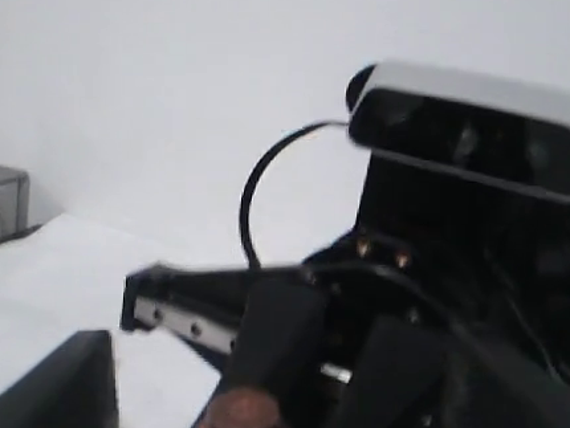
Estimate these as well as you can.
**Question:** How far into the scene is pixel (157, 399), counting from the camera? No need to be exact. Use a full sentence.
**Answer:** In camera coordinates, pixel (157, 399) has a depth of 50 centimetres.

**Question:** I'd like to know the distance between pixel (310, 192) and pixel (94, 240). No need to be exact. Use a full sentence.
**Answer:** The real-world distance between pixel (310, 192) and pixel (94, 240) is approximately 28 centimetres.

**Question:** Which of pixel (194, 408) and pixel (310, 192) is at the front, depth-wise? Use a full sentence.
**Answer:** When pixel (194, 408) and pixel (310, 192) are compared by distance to the camera, the closer is pixel (194, 408).

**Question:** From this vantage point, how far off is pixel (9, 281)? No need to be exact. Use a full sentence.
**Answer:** The distance between the lens and pixel (9, 281) is 67 centimetres.

